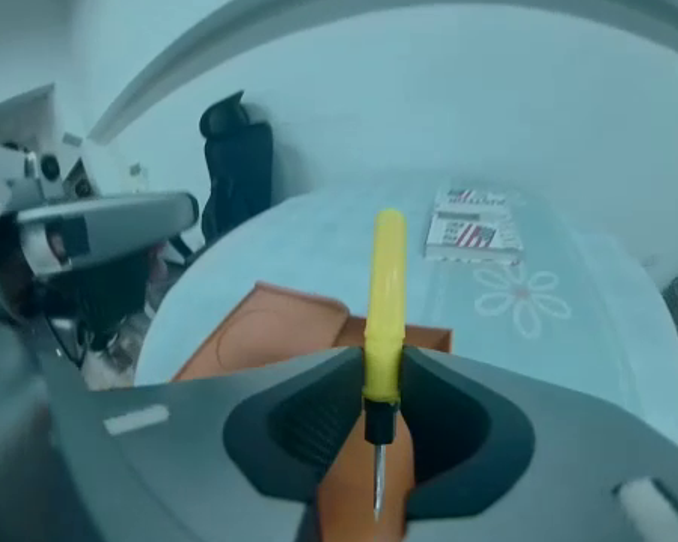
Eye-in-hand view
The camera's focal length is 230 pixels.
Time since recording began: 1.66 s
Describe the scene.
A gripper holds a screwdriver upright in front of a pale blue surface with a flower pattern. An open orange box and some printed items with red and white stripes sit on the surface. A black chair stands by the pale wall, with a cluttered area off to the left.
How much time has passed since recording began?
1.66 seconds have passed since recording began.
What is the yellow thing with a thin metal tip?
A screwdriver
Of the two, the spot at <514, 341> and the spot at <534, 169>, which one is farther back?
the spot at <534, 169>
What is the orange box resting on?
The pale blue, flower-patterned surface
